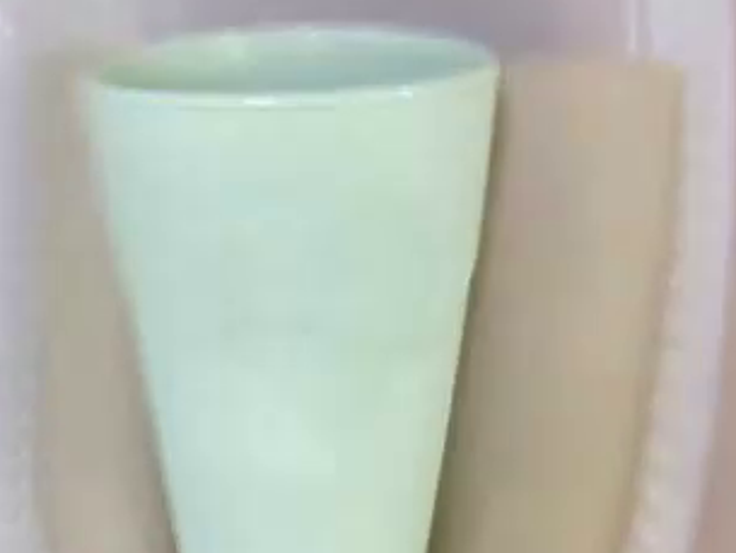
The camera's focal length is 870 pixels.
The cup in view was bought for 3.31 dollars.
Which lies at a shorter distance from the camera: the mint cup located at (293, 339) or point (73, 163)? The mint cup located at (293, 339).
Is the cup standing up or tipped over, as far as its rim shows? The cup looks upright, with its open rim at the top of the view.
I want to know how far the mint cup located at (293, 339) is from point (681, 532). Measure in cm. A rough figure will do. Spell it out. Eighteen centimetres.
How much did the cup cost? 3.31 dollars
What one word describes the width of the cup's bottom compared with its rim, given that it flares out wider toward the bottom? Narrower
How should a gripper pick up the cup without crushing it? Close gently on opposite sides of the cup and avoid squeezing it too hard.
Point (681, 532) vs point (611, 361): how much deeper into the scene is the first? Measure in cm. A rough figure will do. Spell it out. Seven centimetres.
